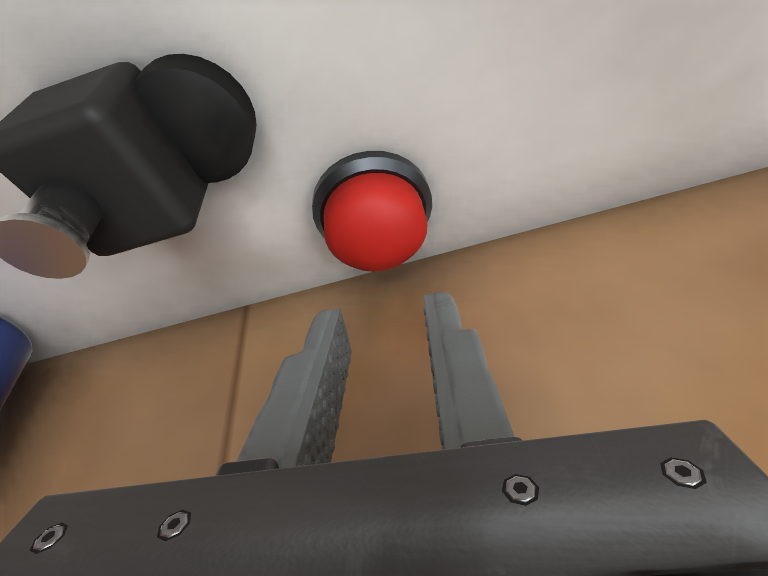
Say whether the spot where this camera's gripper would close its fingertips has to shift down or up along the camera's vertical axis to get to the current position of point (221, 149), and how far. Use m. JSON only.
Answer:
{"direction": "up", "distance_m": 0.071}

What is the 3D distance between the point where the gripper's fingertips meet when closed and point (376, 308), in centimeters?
8.4

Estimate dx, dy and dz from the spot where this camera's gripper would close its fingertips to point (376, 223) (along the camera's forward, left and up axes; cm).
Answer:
(3.3, 0.4, 4.4)

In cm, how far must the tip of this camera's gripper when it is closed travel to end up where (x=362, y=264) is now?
6.0

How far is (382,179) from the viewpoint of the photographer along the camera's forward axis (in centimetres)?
18.8

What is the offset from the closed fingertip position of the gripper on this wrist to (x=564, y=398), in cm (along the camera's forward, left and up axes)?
(2.4, -7.9, -3.5)

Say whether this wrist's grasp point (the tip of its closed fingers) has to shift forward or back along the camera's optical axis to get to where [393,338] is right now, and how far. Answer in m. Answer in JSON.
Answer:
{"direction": "forward", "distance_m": 0.067}

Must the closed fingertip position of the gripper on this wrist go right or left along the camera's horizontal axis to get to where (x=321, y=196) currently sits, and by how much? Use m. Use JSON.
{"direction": "left", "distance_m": 0.032}

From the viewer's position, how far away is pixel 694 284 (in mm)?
194

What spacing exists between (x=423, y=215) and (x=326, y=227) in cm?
4.7

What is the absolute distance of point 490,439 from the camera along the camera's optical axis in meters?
0.08

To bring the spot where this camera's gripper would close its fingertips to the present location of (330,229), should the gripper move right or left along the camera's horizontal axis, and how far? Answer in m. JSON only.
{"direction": "left", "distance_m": 0.027}

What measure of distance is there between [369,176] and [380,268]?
47 millimetres

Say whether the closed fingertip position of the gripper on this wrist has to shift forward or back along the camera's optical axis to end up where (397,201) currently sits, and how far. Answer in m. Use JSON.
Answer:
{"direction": "forward", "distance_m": 0.032}

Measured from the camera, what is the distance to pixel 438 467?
60mm

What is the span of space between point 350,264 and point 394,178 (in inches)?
1.90

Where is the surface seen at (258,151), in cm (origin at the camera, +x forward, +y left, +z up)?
(18.7, 5.9, 6.4)

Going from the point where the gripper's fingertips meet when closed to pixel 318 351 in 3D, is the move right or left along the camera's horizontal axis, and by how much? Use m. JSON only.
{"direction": "left", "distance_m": 0.021}

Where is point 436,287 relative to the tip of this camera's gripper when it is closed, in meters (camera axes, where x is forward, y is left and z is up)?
(0.082, -0.030, 0.014)

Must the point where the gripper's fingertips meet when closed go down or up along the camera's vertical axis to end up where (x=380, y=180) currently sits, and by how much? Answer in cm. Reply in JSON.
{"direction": "up", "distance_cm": 6.4}
